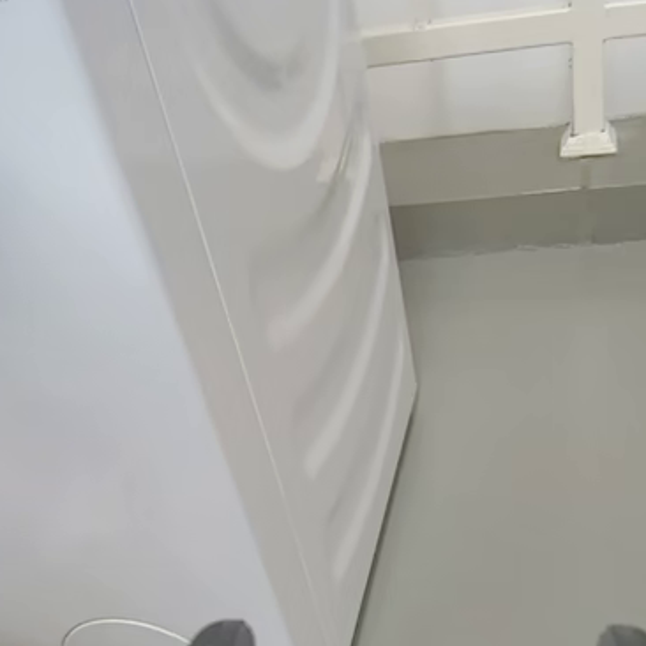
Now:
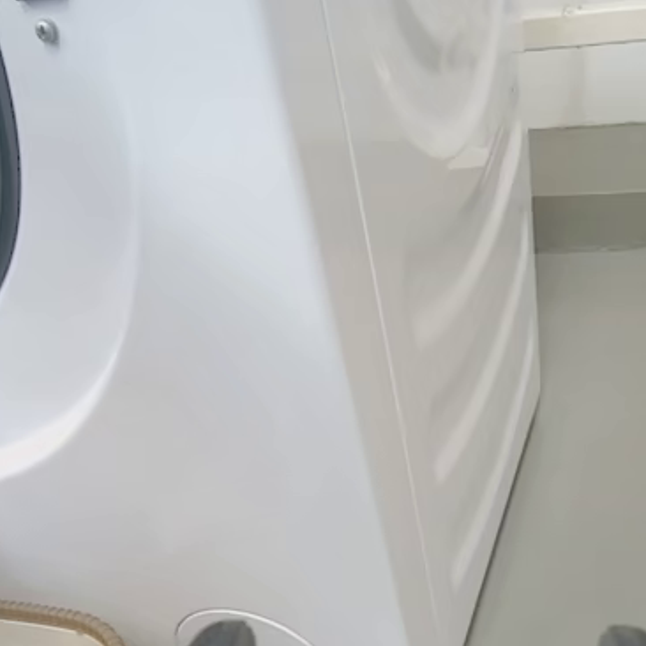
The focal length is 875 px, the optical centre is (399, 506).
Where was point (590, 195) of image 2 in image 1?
[450, 201]
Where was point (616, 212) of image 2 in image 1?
[482, 216]
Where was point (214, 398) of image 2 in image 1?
[71, 410]
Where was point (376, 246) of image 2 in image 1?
[217, 256]
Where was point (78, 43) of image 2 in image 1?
out of view
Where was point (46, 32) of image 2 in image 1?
out of view
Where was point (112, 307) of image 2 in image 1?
out of view
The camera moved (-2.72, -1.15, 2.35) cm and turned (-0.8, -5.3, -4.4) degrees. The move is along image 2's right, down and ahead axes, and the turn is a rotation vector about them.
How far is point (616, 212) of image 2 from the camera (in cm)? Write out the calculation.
Same point in image 1: (482, 216)
Lens distortion: small
With the camera's turn undone = (482, 216) rotated by (0.8, 5.3, 4.4) degrees = (588, 209)
Disparity in x = 588 − 616 = -28 px
Pixels from centre = 588 − 399 = 189 px
Depth = (focal length × move right − pixels from centre × move ahead) ÷ disparity = (875 × (-2.72) − 189 × 2.35) ÷ (-28) = (-2380 − 444.15) ÷ (-28) = -2824.15 ÷ (-28) = 100.9 cm
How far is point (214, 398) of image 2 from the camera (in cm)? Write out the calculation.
Same point in image 1: (71, 410)
Lens distortion: small
With the camera's turn undone = (71, 410) rotated by (0.8, 5.3, 4.4) degrees = (168, 379)
Disparity in x = 168 − 214 = -46 px
Pixels from centre = 168 − 399 = -231 px
Depth = (focal length × move right − pixels from centre × move ahead) ÷ disparity = (875 × (-2.72) − (-231) × 2.35) ÷ (-46) = (-2380 − (-542.85)) ÷ (-46) = -1837.15 ÷ (-46) = 39.9 cm
